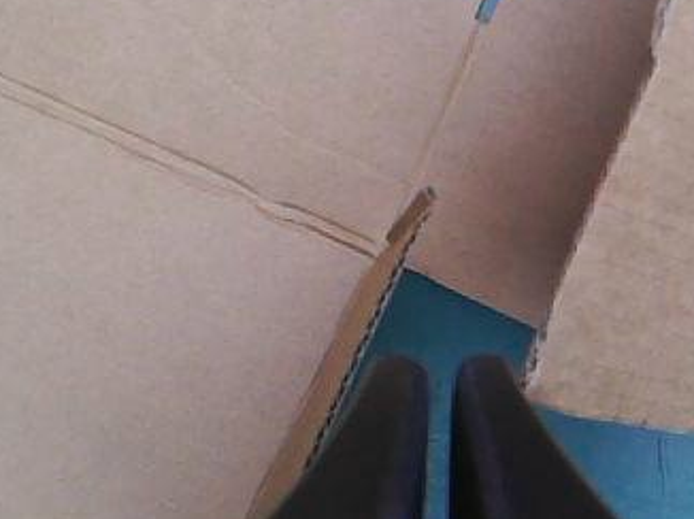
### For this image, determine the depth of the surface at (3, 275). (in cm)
26.0 cm.

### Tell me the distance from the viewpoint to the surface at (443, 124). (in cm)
24.3 cm.

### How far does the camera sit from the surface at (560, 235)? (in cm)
24.0 cm.

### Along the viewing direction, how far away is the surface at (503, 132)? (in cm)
24.0 cm.

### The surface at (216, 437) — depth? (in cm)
25.2 cm.

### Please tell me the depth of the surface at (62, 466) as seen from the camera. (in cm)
25.8 cm.

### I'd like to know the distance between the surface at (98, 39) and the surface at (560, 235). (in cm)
12.0 cm.

